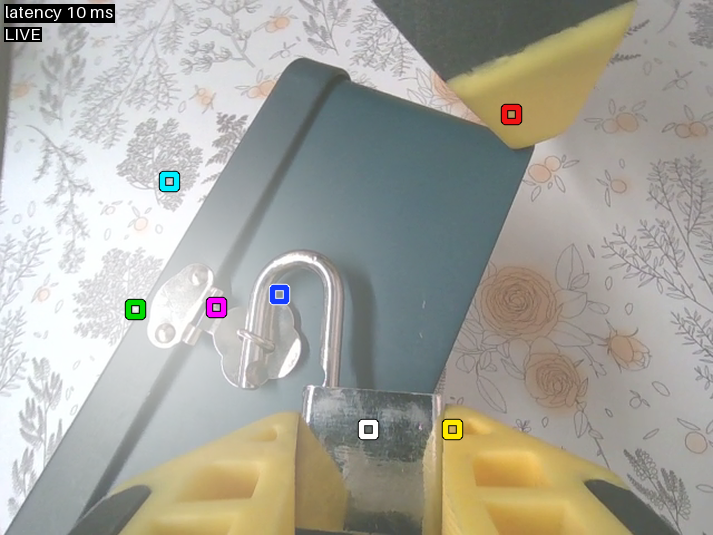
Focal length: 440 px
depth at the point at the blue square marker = 113 mm
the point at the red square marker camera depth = 98 mm
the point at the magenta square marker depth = 110 mm
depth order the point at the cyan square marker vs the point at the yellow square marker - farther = The point at the cyan square marker
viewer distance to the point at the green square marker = 254 mm
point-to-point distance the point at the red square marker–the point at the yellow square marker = 69 mm
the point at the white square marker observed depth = 82 mm
